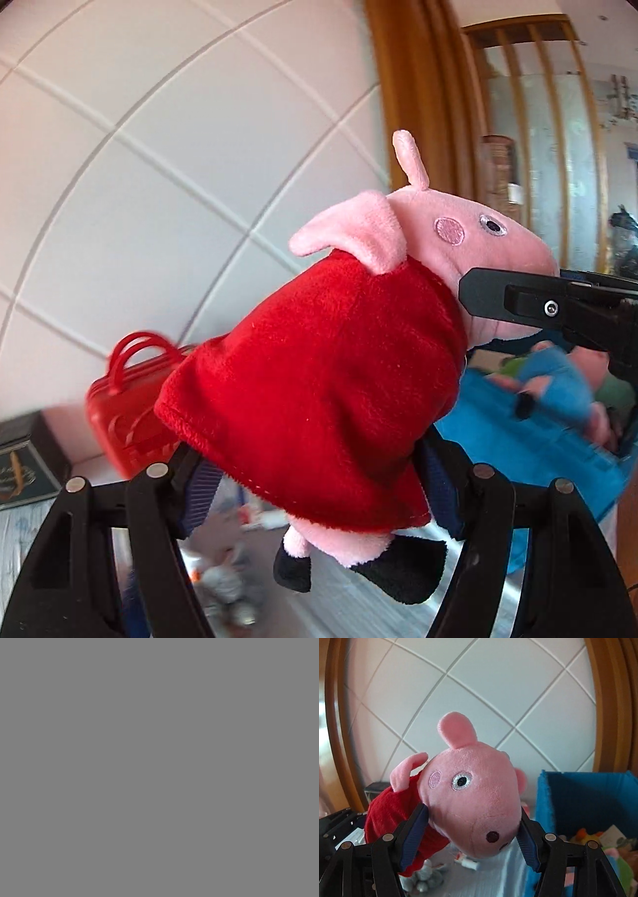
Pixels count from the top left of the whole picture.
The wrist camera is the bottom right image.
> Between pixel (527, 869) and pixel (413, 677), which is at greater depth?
pixel (413, 677)
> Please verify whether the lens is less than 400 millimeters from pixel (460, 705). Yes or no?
no
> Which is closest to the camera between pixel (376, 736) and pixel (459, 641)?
pixel (459, 641)
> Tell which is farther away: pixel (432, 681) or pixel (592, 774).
pixel (432, 681)
